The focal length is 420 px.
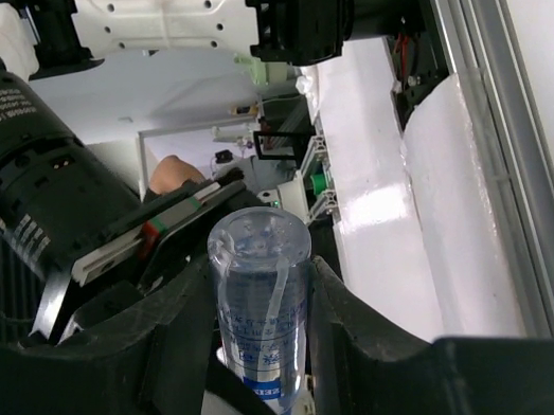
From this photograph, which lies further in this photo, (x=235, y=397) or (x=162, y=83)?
(x=162, y=83)

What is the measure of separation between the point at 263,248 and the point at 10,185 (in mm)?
120

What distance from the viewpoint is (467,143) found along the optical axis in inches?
13.36

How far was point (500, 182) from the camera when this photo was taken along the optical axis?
12.57 inches

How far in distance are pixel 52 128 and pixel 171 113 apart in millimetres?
2950

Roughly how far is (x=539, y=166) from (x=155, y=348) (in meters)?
0.28

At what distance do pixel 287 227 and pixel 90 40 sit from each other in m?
0.39

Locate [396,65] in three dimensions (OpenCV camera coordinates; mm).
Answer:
(135, -161, 467)

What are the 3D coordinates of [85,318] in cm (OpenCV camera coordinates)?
(-6.0, 3.5, 13.0)

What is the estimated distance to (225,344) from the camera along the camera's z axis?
146mm

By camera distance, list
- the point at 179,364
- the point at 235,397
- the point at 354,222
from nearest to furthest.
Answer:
the point at 179,364
the point at 235,397
the point at 354,222

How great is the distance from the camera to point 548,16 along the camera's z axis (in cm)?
24.6

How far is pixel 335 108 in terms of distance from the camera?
76.3 centimetres

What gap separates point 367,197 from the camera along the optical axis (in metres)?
0.66

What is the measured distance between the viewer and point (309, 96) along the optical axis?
0.89 meters

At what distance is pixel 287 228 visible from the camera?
137mm

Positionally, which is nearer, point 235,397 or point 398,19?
point 235,397

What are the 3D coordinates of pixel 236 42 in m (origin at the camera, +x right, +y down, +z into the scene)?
(-0.038, -0.155, 0.391)

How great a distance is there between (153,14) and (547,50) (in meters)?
0.33

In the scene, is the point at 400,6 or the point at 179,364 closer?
the point at 179,364

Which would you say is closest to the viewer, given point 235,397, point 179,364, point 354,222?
point 179,364

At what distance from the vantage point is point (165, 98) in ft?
9.29

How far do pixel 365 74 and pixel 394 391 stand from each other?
1.899ft
